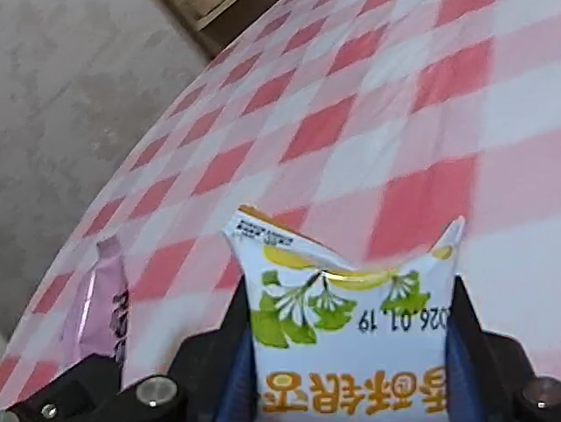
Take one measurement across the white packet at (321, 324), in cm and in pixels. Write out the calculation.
Actual size ~ 3.8 cm
Edges: (251, 321), (446, 331)
Size in the image = sqrt((446 - 251)**2 + (331 - 321)**2) = 195 px
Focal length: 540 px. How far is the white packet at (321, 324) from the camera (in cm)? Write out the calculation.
Distance = focal length * actual size / size in the image = 540 * 3.8 / 195 = 10.5 cm
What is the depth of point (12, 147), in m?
1.053
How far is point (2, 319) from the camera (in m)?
1.205
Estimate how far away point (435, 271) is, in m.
0.106
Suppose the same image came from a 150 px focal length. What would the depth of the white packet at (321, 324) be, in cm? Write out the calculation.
Distance = focal length * actual size / size in the image = 150 * 3.8 / 195 = 2.9 cm
